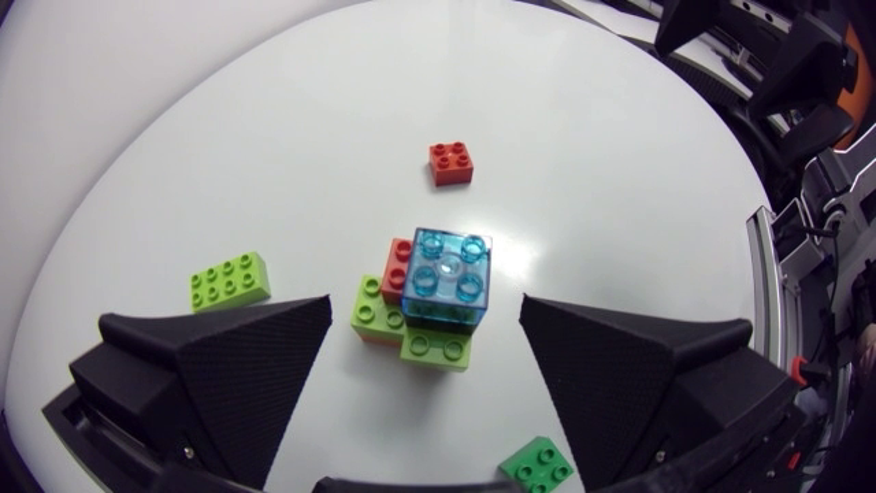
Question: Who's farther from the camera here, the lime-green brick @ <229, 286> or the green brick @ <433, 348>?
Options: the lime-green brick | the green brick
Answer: the lime-green brick

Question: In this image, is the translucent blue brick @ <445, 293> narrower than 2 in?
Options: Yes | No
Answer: Yes

